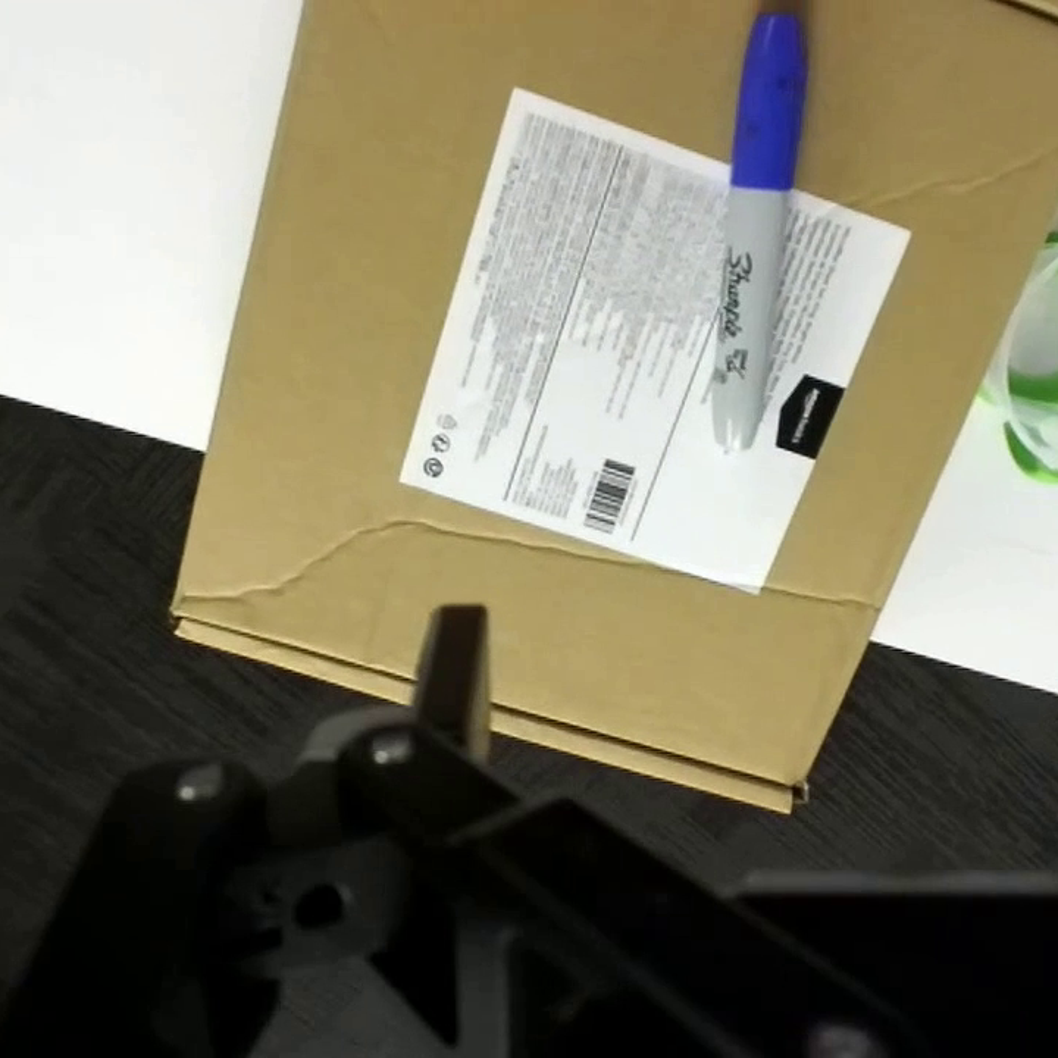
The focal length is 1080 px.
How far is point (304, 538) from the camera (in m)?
0.391
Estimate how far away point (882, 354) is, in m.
0.373
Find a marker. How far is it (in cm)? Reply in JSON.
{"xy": [772, 93], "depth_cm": 32.7}
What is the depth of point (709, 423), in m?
0.380
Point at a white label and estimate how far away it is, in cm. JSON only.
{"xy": [563, 438], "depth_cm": 38.2}
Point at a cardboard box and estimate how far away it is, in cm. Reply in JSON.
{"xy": [673, 673], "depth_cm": 41.2}
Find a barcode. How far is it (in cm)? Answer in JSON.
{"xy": [614, 475], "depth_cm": 38.7}
